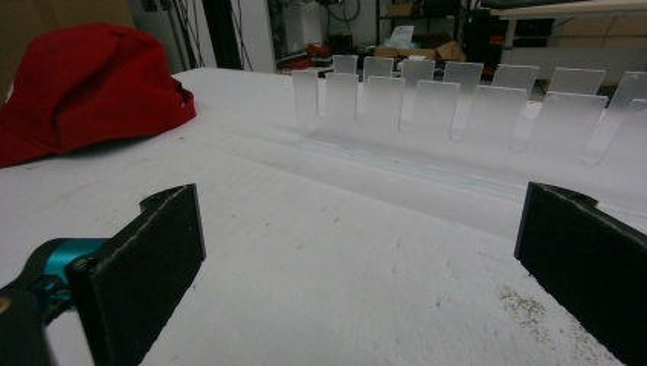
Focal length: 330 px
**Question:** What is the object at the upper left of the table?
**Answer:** A red cap.

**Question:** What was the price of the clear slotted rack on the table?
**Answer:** The price of the rack cannot be determined from the photo.

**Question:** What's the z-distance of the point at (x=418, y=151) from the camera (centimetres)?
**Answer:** Maybe 25.4 centimetres.

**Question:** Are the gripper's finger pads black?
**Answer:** Yes, the gripper's finger pads are black.

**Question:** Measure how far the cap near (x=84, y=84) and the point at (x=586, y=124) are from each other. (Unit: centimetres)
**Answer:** I'd say 41.5 centimetres.

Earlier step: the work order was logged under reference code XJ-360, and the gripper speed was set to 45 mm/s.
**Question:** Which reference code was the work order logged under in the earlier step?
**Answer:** The work order was logged under reference code XJ-360.

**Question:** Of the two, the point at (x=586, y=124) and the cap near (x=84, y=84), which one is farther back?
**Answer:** It would be the cap near (x=84, y=84).

